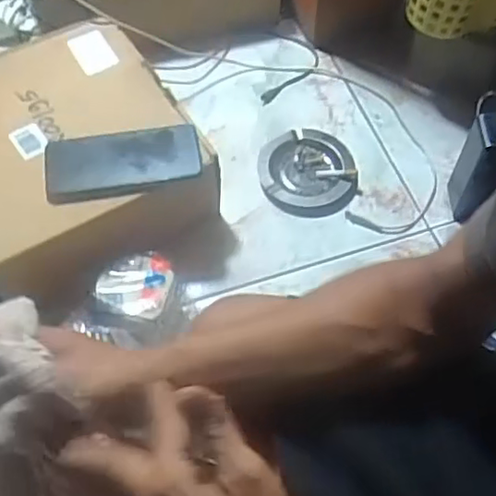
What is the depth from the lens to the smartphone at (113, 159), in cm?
64.7
